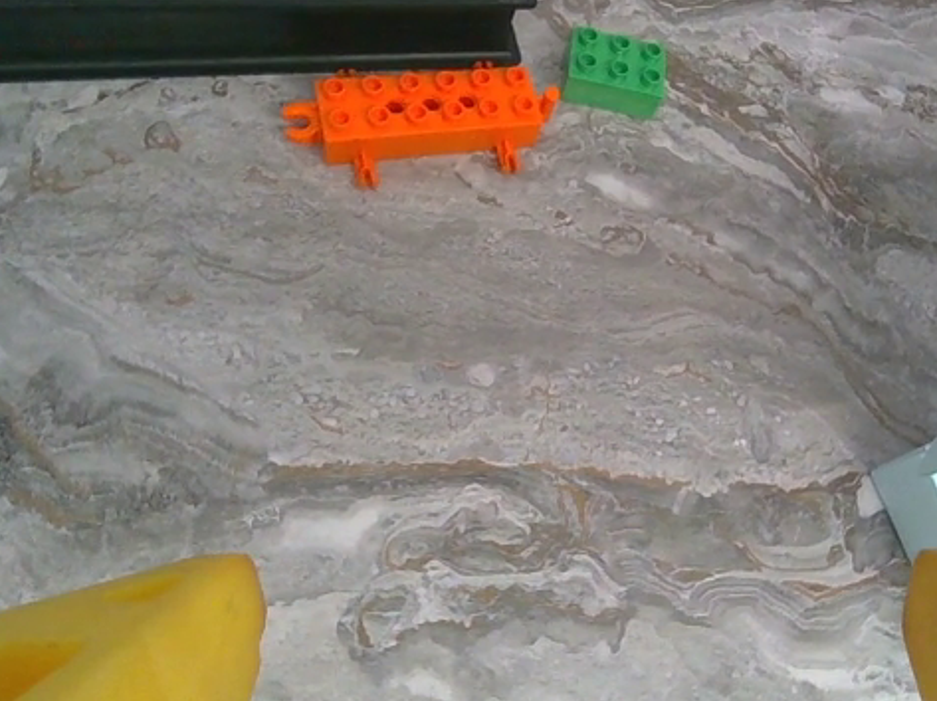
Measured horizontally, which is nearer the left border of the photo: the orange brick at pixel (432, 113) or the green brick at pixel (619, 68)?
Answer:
The orange brick.
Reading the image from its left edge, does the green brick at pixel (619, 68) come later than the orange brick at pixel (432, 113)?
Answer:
Yes.
